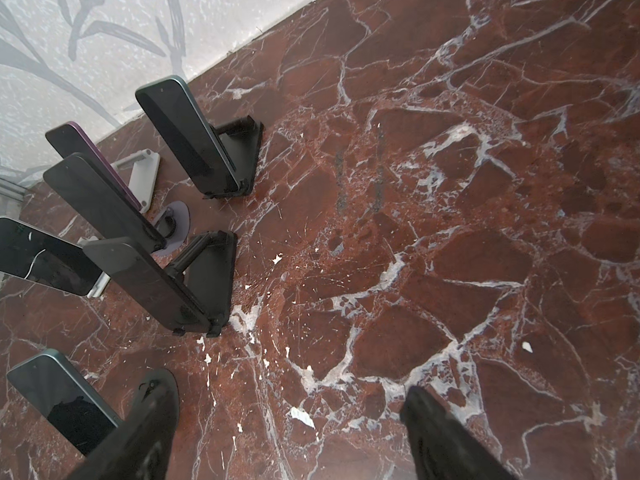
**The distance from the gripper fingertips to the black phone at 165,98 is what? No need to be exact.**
0.32 metres

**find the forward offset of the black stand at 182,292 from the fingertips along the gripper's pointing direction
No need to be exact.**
0.18 metres

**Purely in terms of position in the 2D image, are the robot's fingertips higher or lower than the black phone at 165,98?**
lower

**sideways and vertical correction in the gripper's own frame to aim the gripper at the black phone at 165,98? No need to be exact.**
0.13 metres left; 0.07 metres up

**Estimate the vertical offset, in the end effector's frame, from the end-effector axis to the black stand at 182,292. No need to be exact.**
0.10 metres down

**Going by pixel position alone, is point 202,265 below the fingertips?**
no

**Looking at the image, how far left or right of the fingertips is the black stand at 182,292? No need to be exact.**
0.10 metres left

